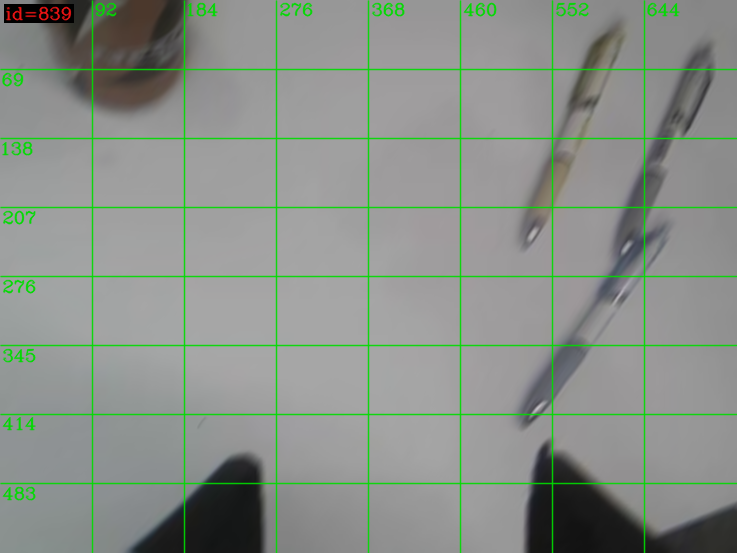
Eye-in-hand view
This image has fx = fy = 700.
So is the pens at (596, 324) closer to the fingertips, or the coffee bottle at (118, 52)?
coffee bottle
